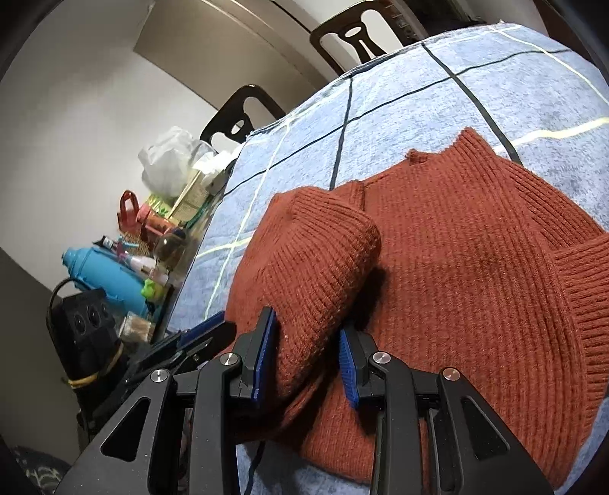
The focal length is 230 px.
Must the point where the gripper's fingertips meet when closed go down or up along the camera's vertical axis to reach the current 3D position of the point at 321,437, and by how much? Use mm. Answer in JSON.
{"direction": "down", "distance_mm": 58}

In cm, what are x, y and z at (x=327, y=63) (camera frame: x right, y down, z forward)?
(11.9, -92.6, 84.1)

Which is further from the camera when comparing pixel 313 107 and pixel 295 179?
pixel 313 107

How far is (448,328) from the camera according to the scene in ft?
0.259

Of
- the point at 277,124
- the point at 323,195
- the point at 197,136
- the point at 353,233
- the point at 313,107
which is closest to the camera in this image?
the point at 353,233

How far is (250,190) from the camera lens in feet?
1.276

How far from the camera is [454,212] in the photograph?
100 mm

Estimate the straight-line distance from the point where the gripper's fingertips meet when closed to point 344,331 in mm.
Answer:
37

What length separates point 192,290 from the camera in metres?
0.353

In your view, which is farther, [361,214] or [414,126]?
[414,126]

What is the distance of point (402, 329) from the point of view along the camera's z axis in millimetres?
96

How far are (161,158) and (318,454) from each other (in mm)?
1026

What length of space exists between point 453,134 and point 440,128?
0.72 inches

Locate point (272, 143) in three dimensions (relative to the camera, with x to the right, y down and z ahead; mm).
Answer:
(-64, -239, 456)

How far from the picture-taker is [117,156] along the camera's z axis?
736mm

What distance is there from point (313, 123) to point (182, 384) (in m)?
0.406

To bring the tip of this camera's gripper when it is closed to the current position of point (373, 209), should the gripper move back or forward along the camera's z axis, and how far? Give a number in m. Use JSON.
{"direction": "forward", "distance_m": 0.024}

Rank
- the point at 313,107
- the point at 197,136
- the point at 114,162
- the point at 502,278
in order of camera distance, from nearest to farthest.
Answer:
the point at 502,278
the point at 313,107
the point at 114,162
the point at 197,136

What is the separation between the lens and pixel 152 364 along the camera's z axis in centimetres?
16.5

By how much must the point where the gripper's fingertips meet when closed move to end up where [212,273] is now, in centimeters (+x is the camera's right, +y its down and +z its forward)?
(-13.0, -1.0, 19.0)

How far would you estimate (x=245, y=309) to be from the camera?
5.82 inches

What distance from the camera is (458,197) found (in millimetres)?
102

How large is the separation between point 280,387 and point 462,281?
0.303 ft

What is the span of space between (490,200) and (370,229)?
66 millimetres

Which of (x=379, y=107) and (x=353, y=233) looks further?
(x=379, y=107)

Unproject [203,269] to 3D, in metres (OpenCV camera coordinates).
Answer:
(-0.163, 0.023, 0.359)

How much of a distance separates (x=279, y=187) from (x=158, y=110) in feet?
3.771
